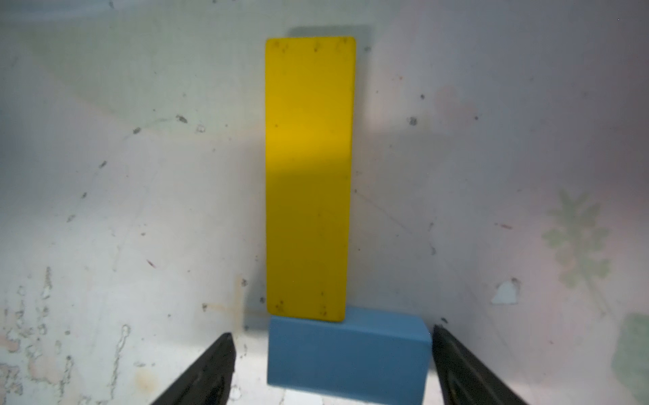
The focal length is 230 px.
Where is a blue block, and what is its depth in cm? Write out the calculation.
Pixel: (348, 354)
Edges: (268, 342), (430, 364)
Size in pixels = √((430 − 268)² + (364 − 342)²) = 163 px
Real size ≈ 5.9 cm
Depth = focal length × real size ÷ size in pixels = 230 × 5.9 ÷ 163 = 8.3 cm
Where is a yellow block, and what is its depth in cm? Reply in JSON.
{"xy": [309, 176], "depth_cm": 7.6}
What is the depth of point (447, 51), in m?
0.080
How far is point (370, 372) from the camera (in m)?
0.083
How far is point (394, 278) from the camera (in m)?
0.093
